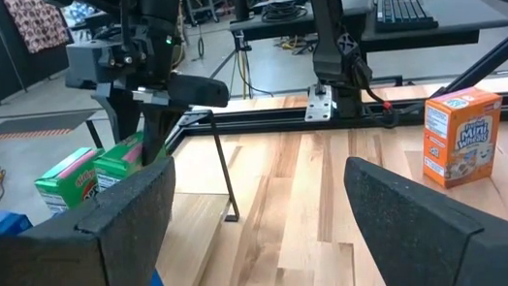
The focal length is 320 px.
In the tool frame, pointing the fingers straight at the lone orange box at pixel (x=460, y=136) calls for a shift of 0.277 metres to the right and 0.103 metres down.
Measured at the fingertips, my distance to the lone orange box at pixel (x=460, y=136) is 0.396 metres.
